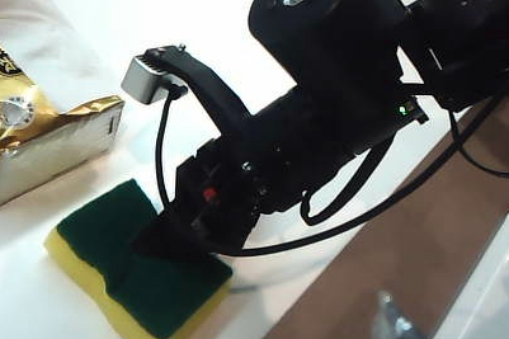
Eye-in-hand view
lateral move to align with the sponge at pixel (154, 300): 1.5 in to the left
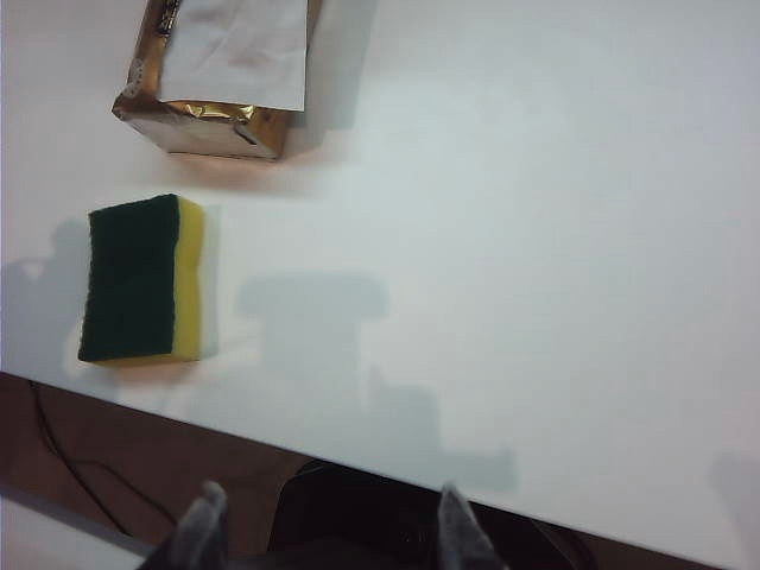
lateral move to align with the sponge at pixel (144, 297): 5.8 in to the left
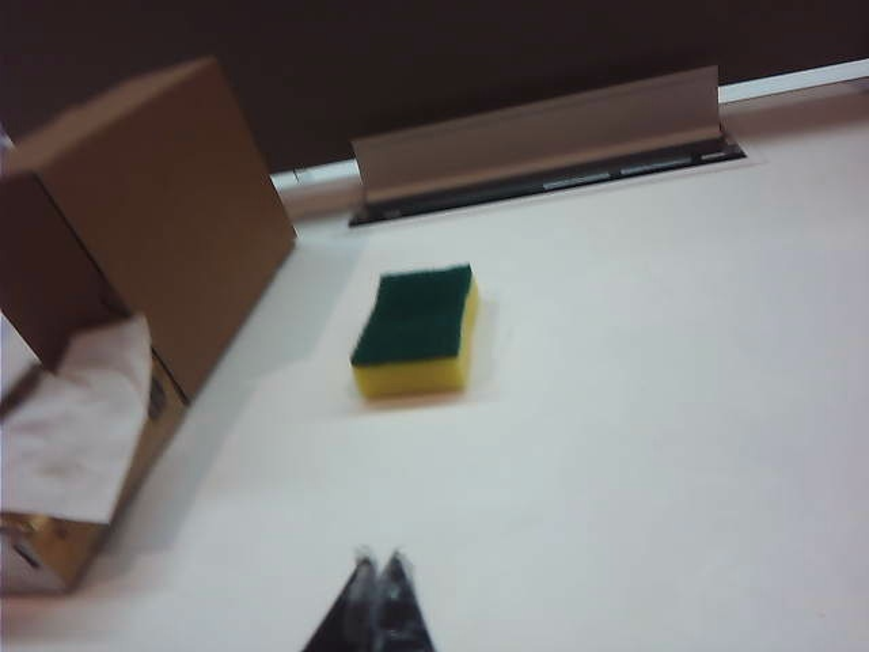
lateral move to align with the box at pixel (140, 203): 7.8 in to the left
